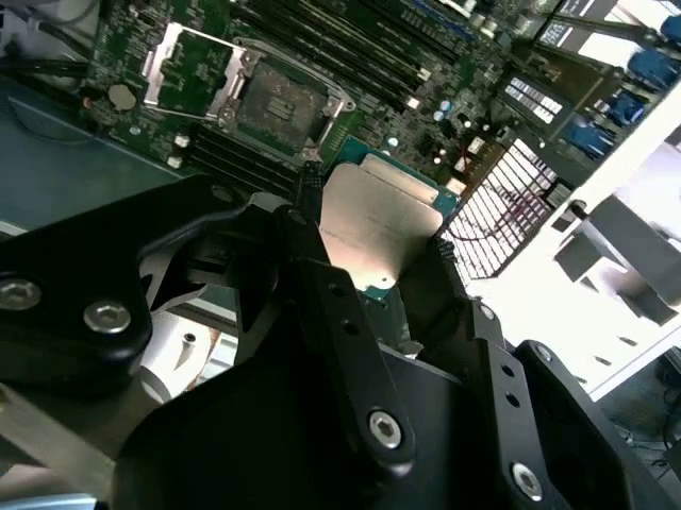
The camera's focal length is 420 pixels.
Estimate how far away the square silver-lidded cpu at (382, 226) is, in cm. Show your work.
Physical size ≈ 4.2 cm
Endpoints: (325, 182), (417, 254)
Apparent size = √((417 - 325)² + (254 - 182)²) = 117 px
Distance = focal length · physical size / apparent size = 420 · 4.2 / 117 = 15.1 cm
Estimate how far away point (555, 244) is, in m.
0.230
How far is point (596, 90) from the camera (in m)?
0.224
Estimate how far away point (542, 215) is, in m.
0.232
